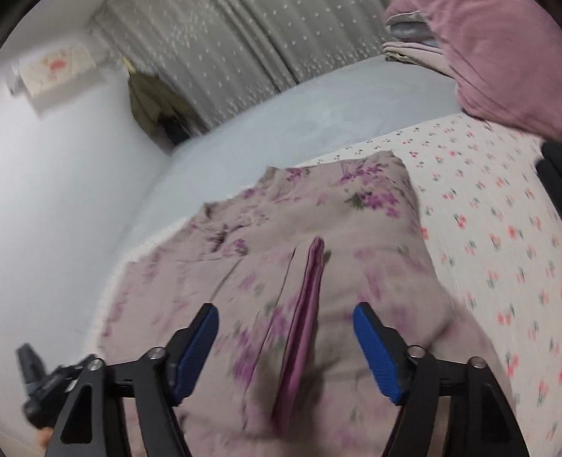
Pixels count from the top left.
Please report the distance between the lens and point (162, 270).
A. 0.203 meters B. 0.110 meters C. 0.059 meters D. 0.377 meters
D

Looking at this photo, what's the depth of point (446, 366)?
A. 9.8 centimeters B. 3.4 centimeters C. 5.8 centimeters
C

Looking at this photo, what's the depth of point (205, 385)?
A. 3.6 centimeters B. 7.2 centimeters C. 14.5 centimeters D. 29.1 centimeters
C

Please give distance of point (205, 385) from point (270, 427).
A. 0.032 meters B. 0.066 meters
B

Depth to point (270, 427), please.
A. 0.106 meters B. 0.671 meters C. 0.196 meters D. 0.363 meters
A

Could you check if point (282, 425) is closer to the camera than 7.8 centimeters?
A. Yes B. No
B

